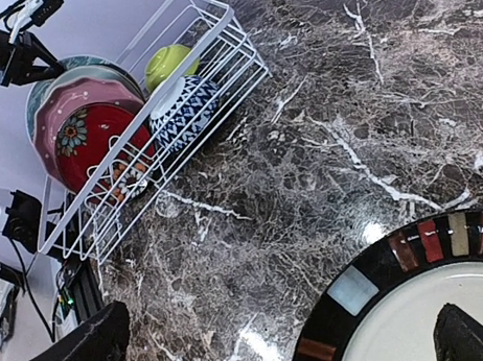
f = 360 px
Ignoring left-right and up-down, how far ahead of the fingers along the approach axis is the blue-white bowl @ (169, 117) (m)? about 0.340 m
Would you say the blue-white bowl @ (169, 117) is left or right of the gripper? left
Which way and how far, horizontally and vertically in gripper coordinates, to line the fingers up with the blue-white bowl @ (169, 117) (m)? left: 0.140 m; down: 0.062 m
